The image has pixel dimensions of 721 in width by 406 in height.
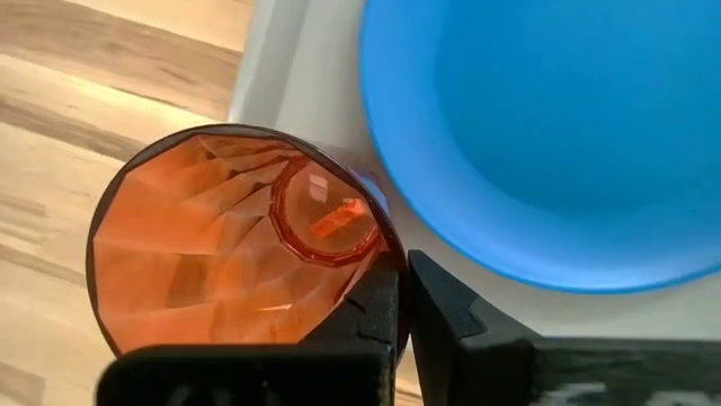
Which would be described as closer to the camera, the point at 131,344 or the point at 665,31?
the point at 131,344

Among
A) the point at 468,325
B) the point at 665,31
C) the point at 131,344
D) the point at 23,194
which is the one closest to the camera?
the point at 468,325

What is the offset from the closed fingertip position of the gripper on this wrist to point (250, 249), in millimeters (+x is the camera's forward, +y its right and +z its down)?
(26, -54, -1)

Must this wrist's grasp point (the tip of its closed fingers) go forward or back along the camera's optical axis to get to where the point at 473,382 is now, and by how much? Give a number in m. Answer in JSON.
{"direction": "back", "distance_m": 0.056}

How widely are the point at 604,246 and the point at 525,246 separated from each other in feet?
0.14

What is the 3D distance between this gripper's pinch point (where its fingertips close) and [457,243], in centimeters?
10.1

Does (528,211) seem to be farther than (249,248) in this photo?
Yes

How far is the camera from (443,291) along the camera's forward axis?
3.02 inches

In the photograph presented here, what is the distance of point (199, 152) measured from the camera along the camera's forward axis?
12.1cm

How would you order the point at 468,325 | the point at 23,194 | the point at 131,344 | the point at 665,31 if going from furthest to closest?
the point at 23,194, the point at 665,31, the point at 131,344, the point at 468,325

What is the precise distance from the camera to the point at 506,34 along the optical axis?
198mm

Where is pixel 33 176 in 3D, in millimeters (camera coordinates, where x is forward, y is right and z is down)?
(254, -235, -19)

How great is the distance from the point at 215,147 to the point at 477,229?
0.14 m

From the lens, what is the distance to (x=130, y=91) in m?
0.23

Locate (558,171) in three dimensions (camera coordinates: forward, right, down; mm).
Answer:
(206, 108, -18)

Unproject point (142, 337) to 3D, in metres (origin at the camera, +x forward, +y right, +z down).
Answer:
(0.116, -0.072, 0.043)

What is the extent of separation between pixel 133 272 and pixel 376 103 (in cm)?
13.7

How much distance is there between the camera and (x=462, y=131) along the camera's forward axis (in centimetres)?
20.8

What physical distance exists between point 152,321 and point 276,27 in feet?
0.52

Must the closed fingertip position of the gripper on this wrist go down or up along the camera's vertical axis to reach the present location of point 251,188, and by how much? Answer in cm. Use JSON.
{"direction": "up", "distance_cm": 2.4}

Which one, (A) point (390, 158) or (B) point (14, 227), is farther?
(B) point (14, 227)

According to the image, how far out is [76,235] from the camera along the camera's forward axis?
0.26 m

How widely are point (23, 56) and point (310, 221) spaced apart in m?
0.25

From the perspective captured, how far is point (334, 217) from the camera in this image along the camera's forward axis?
0.439 ft

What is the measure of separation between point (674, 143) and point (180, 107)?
0.29 meters

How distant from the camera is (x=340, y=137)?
219mm

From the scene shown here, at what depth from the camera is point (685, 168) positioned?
0.20m
